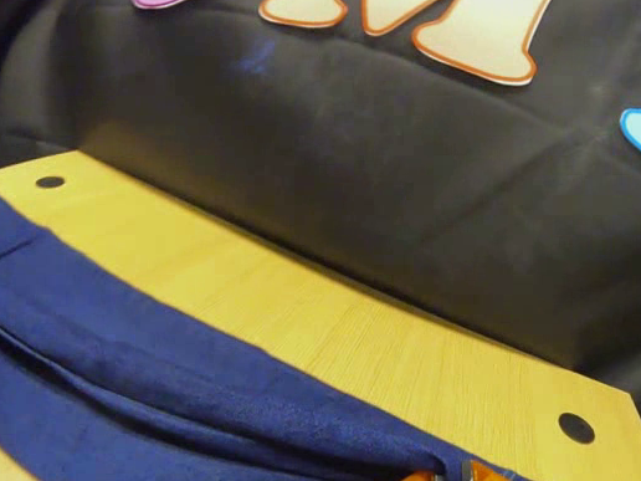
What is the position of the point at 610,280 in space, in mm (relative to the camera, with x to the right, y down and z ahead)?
(373, 50, 413)

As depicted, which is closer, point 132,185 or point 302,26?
point 302,26

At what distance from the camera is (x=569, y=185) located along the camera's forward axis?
1.258ft

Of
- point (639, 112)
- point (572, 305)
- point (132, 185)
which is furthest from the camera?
point (132, 185)

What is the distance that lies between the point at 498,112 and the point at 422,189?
0.439 feet

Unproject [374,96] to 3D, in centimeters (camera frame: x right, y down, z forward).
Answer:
(5.0, -18.8, 42.8)

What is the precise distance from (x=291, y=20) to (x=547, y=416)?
633 mm

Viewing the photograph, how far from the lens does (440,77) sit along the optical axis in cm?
39.2

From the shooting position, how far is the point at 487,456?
0.286 metres

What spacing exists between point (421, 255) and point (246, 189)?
265 millimetres

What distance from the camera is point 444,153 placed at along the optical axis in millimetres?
423

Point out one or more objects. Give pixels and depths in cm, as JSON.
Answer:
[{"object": "table", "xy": [405, 361], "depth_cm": 40.6}]

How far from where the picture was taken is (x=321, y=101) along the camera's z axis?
45.6 centimetres

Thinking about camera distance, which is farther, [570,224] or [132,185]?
[132,185]

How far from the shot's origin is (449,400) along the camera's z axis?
357 millimetres

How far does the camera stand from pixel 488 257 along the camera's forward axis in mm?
454

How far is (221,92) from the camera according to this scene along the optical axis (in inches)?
20.45

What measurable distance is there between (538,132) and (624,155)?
0.109 metres
